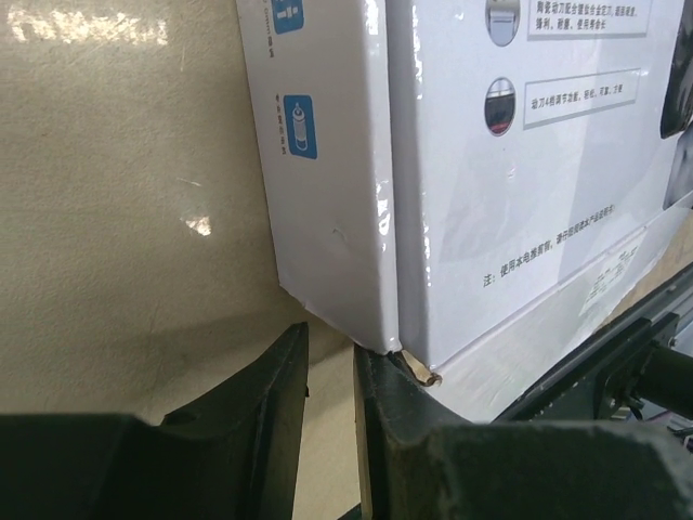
| depth to pixel (x=100, y=376) | 5.0 in |
| est. distance pixel (x=510, y=294) to pixel (x=369, y=70) | 3.0 in |
| camera range to pixel (x=369, y=70) | 3.3 in |
| which farther pixel (x=510, y=294) or pixel (x=118, y=471) | pixel (x=510, y=294) |
| pixel (x=642, y=380) depth (from camera) | 17.8 in |
| pixel (x=405, y=317) camera distance | 4.3 in |
